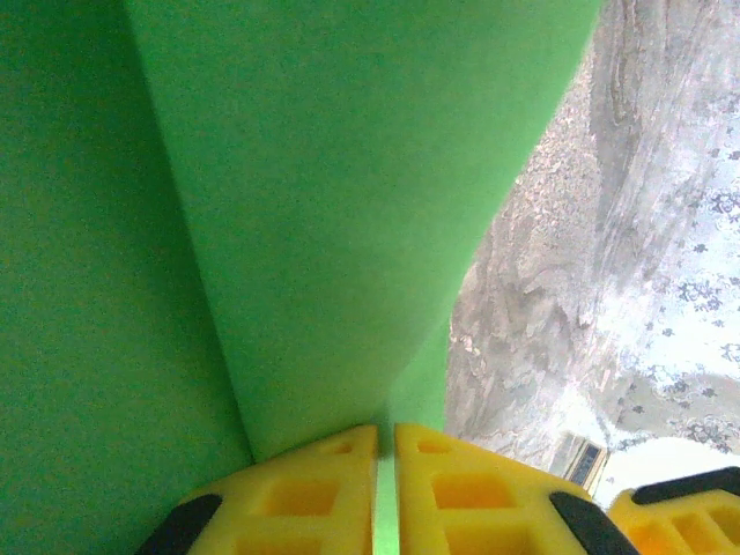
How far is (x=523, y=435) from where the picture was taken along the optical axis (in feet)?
0.682

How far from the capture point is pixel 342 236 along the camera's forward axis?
0.066m

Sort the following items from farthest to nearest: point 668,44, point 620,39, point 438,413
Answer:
point 668,44 → point 620,39 → point 438,413

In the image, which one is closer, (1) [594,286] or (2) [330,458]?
(2) [330,458]

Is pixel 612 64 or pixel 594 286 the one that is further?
pixel 594 286

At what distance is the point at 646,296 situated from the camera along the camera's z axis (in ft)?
1.281

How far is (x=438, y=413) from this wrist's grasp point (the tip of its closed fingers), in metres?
0.029

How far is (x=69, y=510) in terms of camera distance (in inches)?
1.95

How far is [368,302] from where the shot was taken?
0.076 meters

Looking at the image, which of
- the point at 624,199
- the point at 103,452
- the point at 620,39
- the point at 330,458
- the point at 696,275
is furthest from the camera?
the point at 696,275

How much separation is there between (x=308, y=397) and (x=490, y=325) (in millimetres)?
74

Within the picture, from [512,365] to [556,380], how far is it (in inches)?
3.11

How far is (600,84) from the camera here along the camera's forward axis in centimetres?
14.1

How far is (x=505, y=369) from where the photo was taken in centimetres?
15.8

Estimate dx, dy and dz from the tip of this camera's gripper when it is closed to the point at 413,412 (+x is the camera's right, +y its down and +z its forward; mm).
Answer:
(7, -5, 9)

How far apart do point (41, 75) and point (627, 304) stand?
0.351 metres

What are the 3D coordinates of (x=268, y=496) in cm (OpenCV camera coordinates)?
(-1.5, 3.2, 6.5)

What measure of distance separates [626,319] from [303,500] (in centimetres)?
33.2

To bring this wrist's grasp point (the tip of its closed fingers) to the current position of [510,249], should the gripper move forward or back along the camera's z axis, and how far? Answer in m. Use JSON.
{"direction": "forward", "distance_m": 0.034}

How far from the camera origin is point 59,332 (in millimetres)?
44

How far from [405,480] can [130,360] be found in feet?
0.136

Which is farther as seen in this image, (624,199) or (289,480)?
(624,199)

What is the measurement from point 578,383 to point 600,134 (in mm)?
168

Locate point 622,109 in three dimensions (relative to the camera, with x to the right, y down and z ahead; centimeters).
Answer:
(9.1, -6.3, 16.6)

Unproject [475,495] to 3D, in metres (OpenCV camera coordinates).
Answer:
(0.016, 0.034, 0.070)

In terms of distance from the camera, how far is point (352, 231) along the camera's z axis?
67 mm

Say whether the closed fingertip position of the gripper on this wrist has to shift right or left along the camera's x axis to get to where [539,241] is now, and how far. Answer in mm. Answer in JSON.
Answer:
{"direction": "right", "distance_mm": 50}
